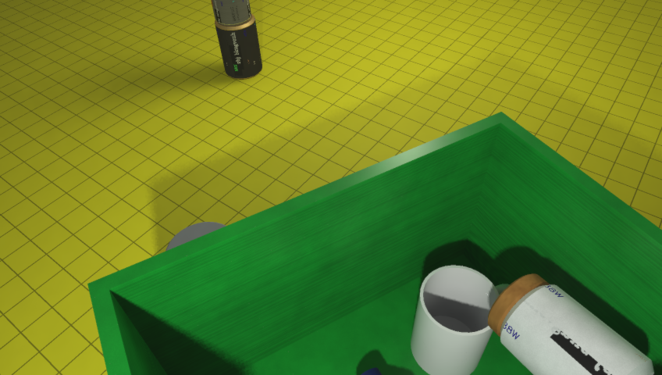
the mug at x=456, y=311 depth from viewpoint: 0.540 meters.
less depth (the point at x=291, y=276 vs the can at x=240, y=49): The point at x=291, y=276.
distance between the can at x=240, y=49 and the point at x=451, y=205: 0.539 meters.
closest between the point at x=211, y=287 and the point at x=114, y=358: The point at x=114, y=358.
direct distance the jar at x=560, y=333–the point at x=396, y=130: 0.489 meters.
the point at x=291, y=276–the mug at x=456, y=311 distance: 0.209 meters.
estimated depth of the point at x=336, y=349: 0.534 meters.
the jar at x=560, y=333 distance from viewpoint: 0.367 meters.
